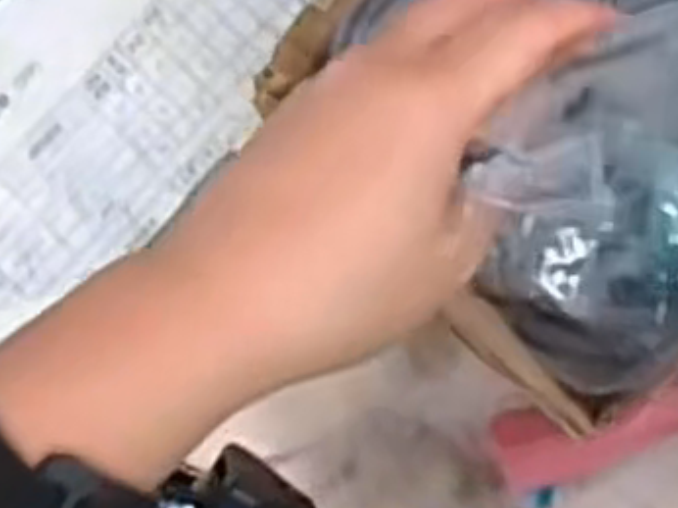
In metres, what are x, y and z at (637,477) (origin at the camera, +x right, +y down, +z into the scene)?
(0.105, 0.079, 0.505)

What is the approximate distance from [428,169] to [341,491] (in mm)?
196

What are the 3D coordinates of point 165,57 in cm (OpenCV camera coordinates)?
(-6.5, -7.3, 54.3)

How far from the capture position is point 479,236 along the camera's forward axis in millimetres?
371

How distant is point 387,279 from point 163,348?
0.057 m

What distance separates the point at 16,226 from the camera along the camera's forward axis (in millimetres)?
550

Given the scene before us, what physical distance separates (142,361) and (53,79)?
232mm

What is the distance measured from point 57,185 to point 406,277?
8.97 inches

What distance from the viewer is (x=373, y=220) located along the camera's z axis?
35.7 centimetres

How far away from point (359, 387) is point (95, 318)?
187 mm

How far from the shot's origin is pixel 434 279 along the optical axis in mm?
363

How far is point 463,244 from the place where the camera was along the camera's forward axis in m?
0.366

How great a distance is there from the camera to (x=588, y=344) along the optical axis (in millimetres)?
493

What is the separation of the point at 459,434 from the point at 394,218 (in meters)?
0.182

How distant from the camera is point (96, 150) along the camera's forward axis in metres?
0.548

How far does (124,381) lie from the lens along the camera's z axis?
0.343 metres

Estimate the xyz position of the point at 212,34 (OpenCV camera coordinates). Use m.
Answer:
(-0.047, -0.082, 0.540)

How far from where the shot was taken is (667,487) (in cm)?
50.2
